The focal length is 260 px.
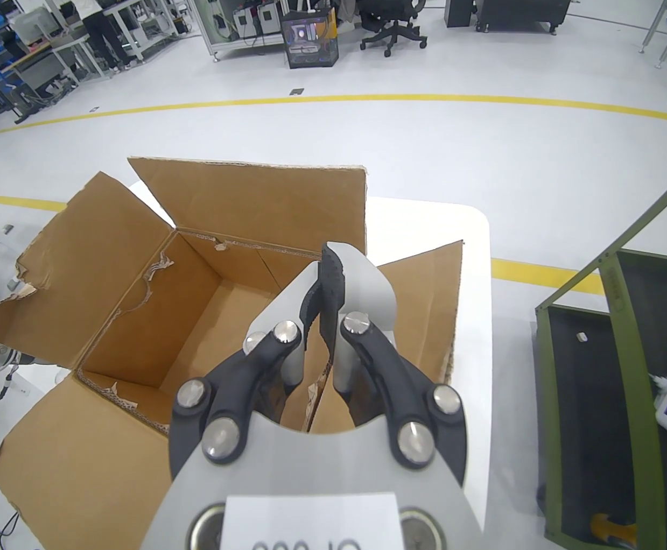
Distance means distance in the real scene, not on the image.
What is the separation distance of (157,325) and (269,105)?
235.7 cm

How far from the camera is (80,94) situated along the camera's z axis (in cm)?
316.9

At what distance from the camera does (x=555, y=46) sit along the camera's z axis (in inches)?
88.43

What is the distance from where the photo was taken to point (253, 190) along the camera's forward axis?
0.889ft

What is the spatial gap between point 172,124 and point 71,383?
2736 millimetres

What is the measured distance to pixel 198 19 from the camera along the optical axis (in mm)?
2559

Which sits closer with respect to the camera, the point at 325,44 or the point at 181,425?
the point at 181,425

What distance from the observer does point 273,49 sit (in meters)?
2.87

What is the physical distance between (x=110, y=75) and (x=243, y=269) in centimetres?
524.5

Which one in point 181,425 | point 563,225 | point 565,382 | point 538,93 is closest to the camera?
point 181,425

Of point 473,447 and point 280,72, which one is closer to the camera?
point 473,447

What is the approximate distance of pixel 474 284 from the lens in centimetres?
45.0

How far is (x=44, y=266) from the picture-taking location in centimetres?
26.0

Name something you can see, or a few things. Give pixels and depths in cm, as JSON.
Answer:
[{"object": "dark green bin", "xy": [583, 394], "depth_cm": 74.4}]

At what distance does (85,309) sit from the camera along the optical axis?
296mm

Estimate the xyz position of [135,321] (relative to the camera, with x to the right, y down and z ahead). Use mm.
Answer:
(-283, 67, 353)

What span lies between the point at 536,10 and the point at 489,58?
831 millimetres

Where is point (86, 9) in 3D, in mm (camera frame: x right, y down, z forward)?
(-3288, -3534, 2698)
